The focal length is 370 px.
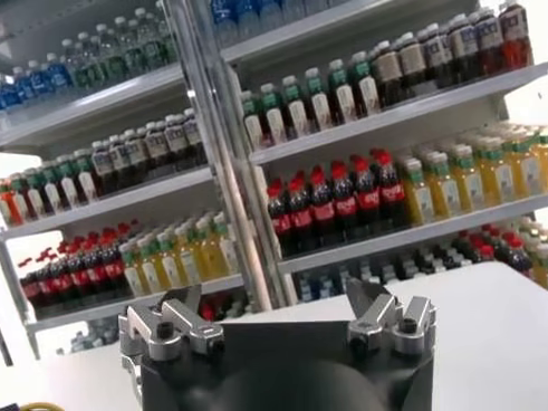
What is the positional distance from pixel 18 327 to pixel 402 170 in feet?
7.544

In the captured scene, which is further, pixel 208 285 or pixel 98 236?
pixel 98 236

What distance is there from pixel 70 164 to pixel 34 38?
0.638m

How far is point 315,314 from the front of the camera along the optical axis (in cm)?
60.0

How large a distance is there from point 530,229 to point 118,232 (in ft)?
4.684

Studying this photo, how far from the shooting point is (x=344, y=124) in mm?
1116

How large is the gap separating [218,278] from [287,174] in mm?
500

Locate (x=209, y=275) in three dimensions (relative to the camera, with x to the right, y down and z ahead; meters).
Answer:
(-0.219, 0.235, 1.239)

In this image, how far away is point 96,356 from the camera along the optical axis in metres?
0.678

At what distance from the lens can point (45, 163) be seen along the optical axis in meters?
1.329

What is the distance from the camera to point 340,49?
4.477 ft

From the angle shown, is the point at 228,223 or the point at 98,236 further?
the point at 98,236

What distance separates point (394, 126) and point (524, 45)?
0.452m

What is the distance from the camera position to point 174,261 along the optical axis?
48.96 inches

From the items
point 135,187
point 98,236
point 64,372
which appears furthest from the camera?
point 98,236

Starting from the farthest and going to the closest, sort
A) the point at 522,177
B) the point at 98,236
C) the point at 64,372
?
the point at 98,236
the point at 522,177
the point at 64,372

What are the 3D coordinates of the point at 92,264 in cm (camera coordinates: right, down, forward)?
(-64.4, 20.7, 128.7)

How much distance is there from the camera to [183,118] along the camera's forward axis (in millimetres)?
1224

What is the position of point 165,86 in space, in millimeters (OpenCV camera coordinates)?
(-359, -392, 1216)

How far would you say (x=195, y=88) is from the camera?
1.051 meters

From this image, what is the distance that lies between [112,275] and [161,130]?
0.534m

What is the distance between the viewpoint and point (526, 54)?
104.5 centimetres
